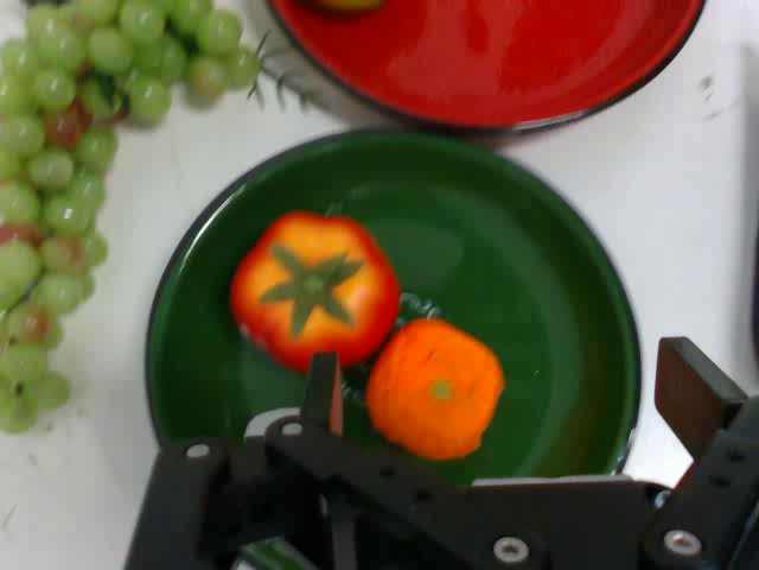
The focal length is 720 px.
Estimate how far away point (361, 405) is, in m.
0.34
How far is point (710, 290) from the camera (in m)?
0.36
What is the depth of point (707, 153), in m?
0.38
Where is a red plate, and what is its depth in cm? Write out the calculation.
Location: (498, 70)
Edges: (318, 64), (665, 64)
Size in pixels = 665 − 318 = 347 px
Real size ≈ 17.3 cm
Distance = focal length × real size / size in pixels = 720 × 17.3 / 347 = 35.9 cm
